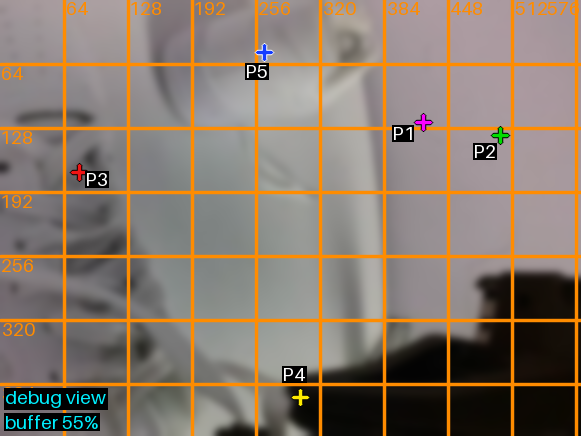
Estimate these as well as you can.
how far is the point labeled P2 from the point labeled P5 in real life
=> 49.4 cm.
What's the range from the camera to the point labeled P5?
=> 21.0 cm.
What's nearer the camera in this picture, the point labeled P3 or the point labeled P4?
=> The point labeled P4.
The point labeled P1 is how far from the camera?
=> 61.5 cm.
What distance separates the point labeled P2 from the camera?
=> 56.4 cm.
